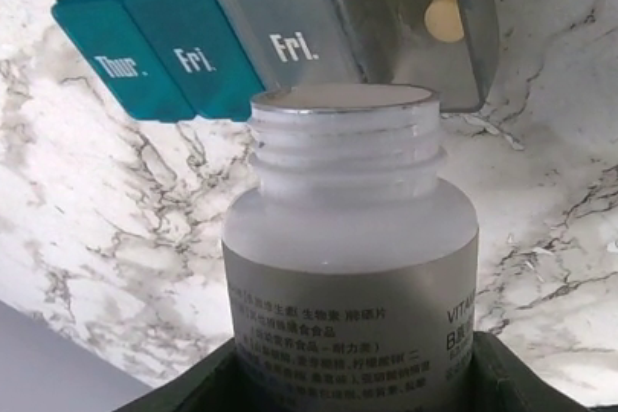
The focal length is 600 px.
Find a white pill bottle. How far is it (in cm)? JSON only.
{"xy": [350, 252], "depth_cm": 9.9}
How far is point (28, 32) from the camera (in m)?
0.205
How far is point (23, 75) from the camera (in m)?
0.227
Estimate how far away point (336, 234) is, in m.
0.100
